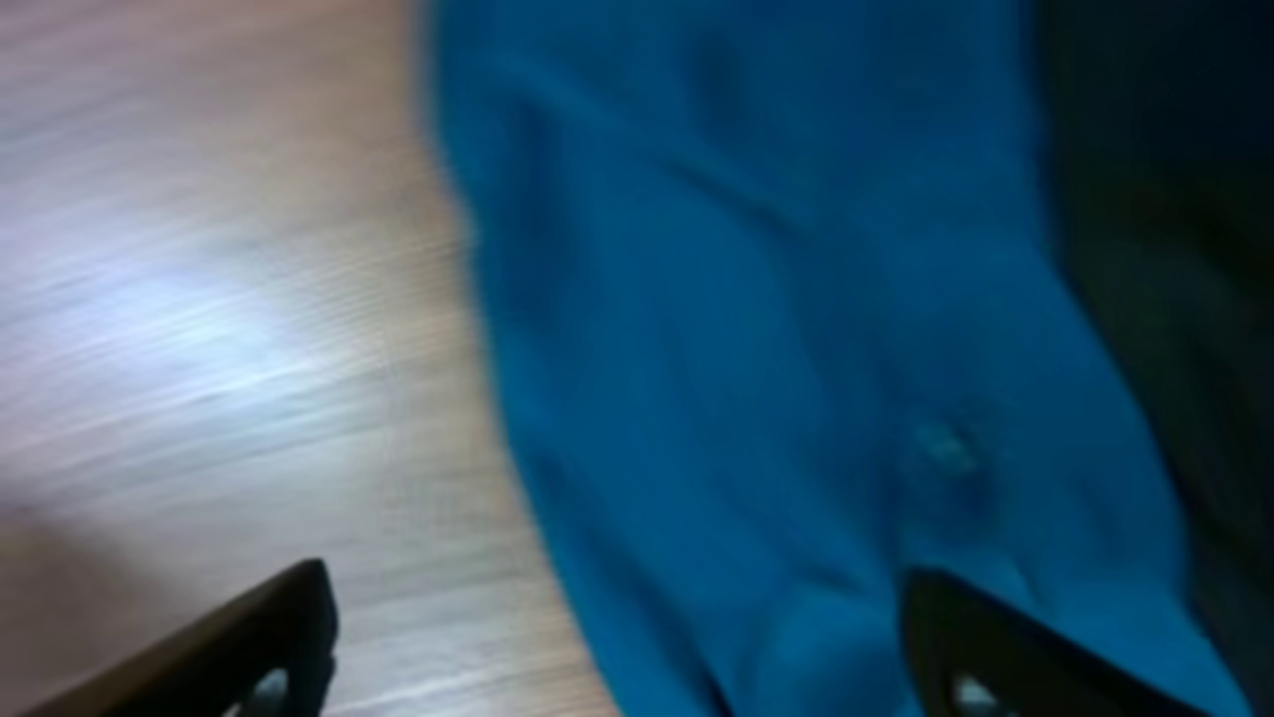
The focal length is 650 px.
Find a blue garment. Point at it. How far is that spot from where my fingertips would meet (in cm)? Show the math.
Where the fingertips would meet: at (629, 594), depth ≈ 9.5 cm
Blue garment: at (817, 401), depth ≈ 20.6 cm
Ahead = object depth − fingertip depth = 20.6 − 9.5 = 11.1 cm
Right of the fingertips ≈ 6.0 cm
Down from the fingertips ≈ -2.1 cm
Straight-line distance = √(ahead² + right² + down²) = √(11.1² + 6.0² + (-2.1)²) = 12.8 cm
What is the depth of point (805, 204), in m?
0.20
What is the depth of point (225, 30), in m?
0.22
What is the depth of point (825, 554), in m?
0.21
